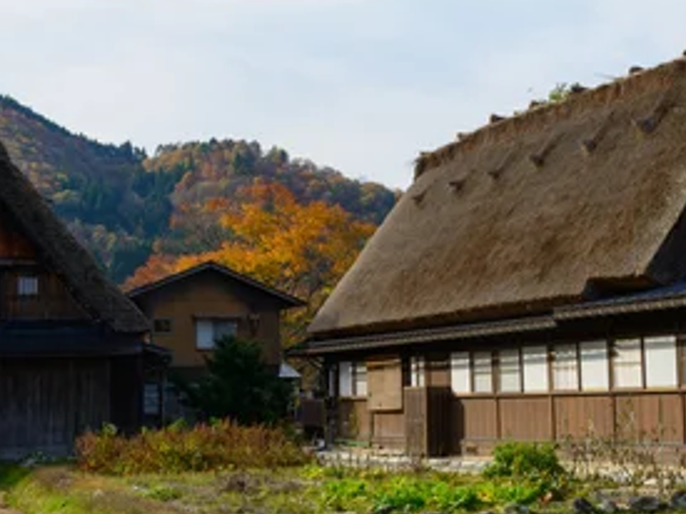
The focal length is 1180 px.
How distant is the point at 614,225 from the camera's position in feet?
75.5

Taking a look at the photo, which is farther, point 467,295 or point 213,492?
point 467,295

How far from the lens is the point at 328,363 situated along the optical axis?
36924mm

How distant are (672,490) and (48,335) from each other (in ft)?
71.5

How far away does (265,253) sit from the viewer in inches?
2264

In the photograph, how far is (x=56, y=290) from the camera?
3442cm

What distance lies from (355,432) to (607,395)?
42.9 feet

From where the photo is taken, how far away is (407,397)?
28327 mm

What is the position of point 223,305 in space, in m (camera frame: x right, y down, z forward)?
(-4.50, 1.85, 45.88)

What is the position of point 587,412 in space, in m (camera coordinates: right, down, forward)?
(4.78, 3.06, 22.80)

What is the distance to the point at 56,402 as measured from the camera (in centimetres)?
3268

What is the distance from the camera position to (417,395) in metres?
27.9

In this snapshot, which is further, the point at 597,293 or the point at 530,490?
the point at 597,293

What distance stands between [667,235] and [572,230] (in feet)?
11.4

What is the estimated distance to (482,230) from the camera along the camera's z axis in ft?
94.9

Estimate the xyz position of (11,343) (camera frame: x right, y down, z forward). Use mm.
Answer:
(-8770, 2285, 32822)

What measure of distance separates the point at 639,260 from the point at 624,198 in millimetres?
2740

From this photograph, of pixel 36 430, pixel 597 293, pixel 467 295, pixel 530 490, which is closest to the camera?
pixel 530 490

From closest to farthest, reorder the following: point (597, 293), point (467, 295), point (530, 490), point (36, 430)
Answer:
point (530, 490) < point (597, 293) < point (467, 295) < point (36, 430)

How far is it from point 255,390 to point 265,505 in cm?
1694

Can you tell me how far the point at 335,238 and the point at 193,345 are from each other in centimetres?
1368

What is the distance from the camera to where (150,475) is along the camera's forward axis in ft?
75.2

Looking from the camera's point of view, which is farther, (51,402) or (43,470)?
(51,402)
